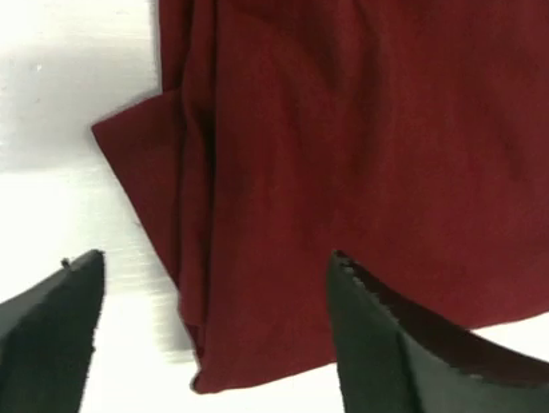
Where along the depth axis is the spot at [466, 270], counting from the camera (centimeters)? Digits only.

25.3

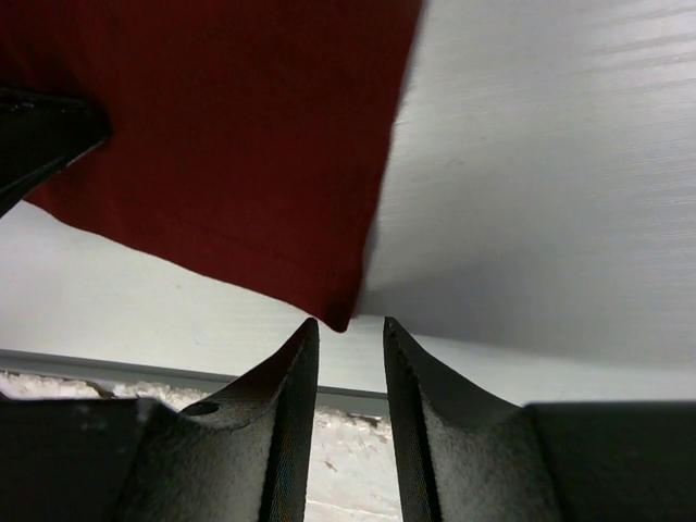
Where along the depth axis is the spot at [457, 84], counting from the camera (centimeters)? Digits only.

9.3

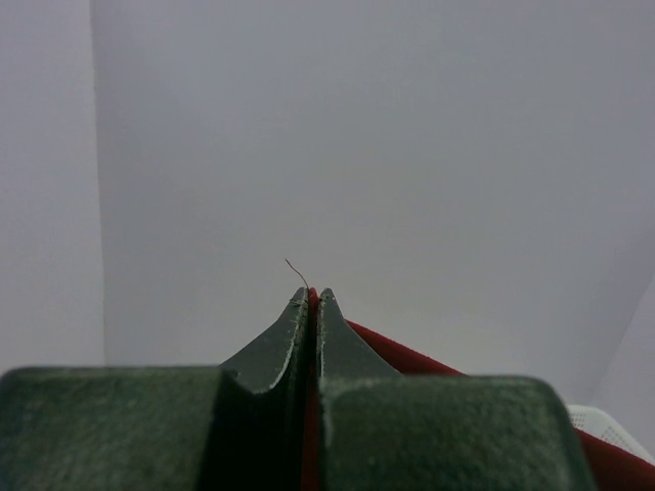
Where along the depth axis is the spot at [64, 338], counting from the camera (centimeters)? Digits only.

62.4

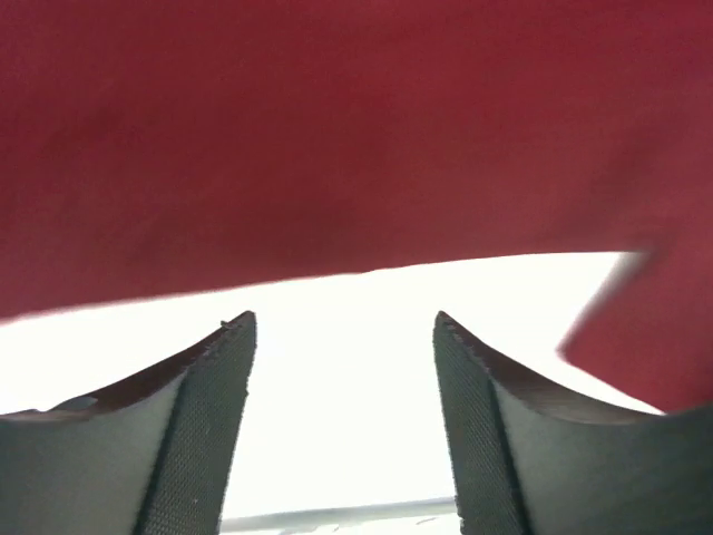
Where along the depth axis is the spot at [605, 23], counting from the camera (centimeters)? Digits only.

18.6

